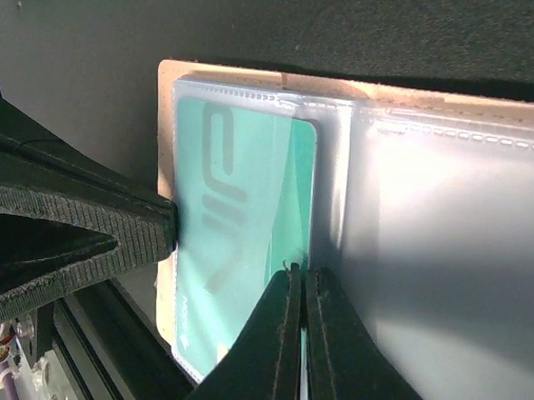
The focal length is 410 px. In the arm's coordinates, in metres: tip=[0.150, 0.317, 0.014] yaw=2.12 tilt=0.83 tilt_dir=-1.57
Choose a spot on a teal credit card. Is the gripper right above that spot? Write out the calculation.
Teal credit card: pixel (243, 160)
Spot straight below the gripper: (303, 291)
Gap right in the picture ~ -0.021 m
Gap up in the picture ~ 0.029 m
Picture right, in the arm's axes = (cos(yaw), sin(yaw)) = (cos(2.12), sin(2.12)) = (-0.522, 0.853)
Picture up, in the arm's axes = (-sin(yaw), cos(yaw)) = (-0.853, -0.522)
Move = gap right * picture right + gap up * picture up = -0.021 * (-0.522, 0.853) + 0.029 * (-0.853, -0.522) = (-0.014, -0.033) m
New position = tip + move = (0.150, 0.317) + (-0.014, -0.033) = (0.136, 0.284) m
Length of the move = sqrt((-0.014)**2 + (-0.033)**2) = 0.036 m
Lined up (within 0.02 m)? 0.036 >= 0.02, so no
